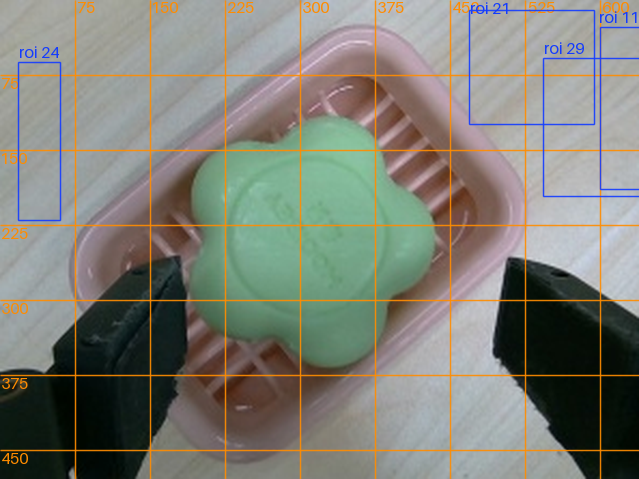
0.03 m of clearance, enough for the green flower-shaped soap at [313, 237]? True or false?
False.

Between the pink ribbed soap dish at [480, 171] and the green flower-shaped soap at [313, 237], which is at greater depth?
The pink ribbed soap dish.

